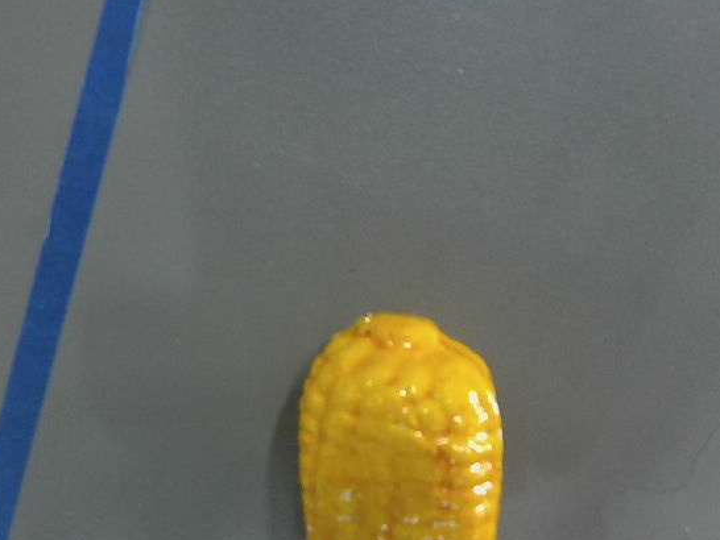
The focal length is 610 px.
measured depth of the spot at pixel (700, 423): 6.5 inches.
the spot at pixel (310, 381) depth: 5.6 inches.
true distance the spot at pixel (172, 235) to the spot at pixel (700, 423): 5.8 inches.
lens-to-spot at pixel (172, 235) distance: 5.9 inches.
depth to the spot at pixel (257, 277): 6.0 inches.
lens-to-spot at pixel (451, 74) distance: 5.8 inches.
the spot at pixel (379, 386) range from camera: 5.1 inches.
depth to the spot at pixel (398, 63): 5.7 inches.
